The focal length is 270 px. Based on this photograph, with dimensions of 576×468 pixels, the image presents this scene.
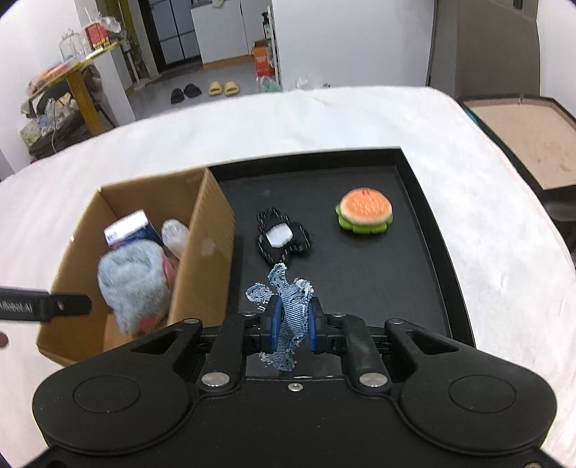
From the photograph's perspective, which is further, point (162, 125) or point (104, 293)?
point (162, 125)

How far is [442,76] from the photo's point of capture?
3.730 feet

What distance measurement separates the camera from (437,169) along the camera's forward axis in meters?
0.359

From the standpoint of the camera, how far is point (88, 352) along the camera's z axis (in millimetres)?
199

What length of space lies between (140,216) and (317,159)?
23.2 cm

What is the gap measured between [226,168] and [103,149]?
1.514ft

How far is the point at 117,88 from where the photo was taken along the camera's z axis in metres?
1.318

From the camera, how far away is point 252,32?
1.958m

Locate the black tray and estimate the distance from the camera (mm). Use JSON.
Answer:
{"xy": [414, 288], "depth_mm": 254}

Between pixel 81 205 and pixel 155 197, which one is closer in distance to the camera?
pixel 155 197

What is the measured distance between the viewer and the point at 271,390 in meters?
0.054

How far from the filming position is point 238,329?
3.36 inches

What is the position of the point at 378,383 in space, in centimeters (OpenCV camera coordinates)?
(2.0, 3.4, 5.4)

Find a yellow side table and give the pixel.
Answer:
(79, 72)

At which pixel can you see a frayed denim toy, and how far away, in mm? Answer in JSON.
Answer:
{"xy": [288, 306], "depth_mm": 129}

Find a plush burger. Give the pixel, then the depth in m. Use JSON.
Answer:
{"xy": [364, 211], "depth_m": 0.279}

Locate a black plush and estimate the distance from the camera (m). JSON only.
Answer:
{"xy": [283, 236], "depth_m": 0.281}

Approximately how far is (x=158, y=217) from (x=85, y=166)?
456 millimetres

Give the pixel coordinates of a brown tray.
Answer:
(522, 144)

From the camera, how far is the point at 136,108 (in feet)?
6.131

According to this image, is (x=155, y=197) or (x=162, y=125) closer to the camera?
(x=155, y=197)

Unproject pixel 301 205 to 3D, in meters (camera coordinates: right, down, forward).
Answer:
(0.007, -0.039, 0.330)

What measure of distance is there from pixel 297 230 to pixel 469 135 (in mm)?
398
